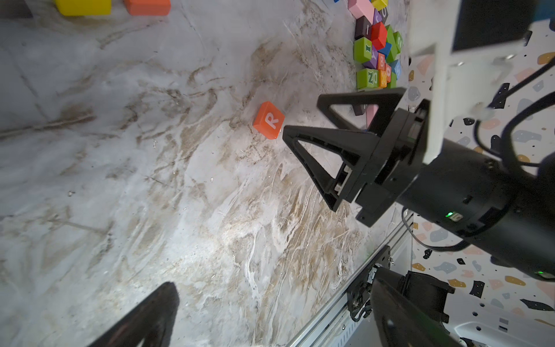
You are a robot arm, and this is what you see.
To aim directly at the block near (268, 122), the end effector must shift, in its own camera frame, up.
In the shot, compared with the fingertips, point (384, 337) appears lower.
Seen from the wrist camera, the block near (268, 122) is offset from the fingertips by 0.6 centimetres left.
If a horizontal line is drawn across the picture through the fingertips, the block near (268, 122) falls above it.
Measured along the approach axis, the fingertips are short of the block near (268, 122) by 16.9 centimetres.
